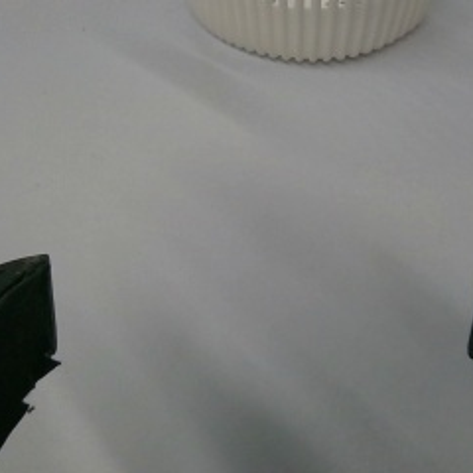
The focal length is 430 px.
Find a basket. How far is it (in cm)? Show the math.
Location: (308, 26)
Opposite edges: (211, 31), (408, 31)
Size in pixels = 408 - 211 = 197 px
Real size ~ 10.5 cm
Distance from the camera = focal length * real size / size in pixels = 430 * 10.5 / 197 = 22.9 cm
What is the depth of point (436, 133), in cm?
18.8
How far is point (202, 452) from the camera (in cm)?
12.8
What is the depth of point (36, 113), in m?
0.235
